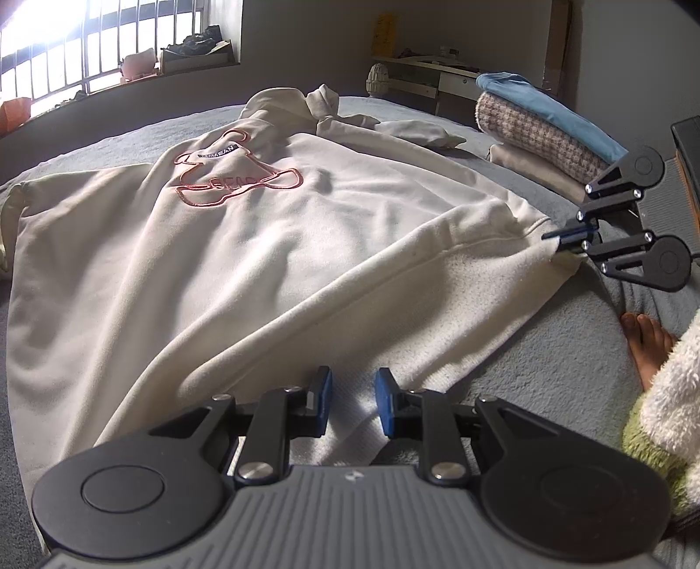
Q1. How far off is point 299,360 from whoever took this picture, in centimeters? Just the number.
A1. 15.4

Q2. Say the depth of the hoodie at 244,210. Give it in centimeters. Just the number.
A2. 27.4

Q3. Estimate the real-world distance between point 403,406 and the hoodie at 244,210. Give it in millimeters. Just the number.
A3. 237

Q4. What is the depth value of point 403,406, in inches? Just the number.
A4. 3.7

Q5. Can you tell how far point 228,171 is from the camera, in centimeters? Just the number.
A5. 32.1

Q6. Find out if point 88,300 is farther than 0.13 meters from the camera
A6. Yes.

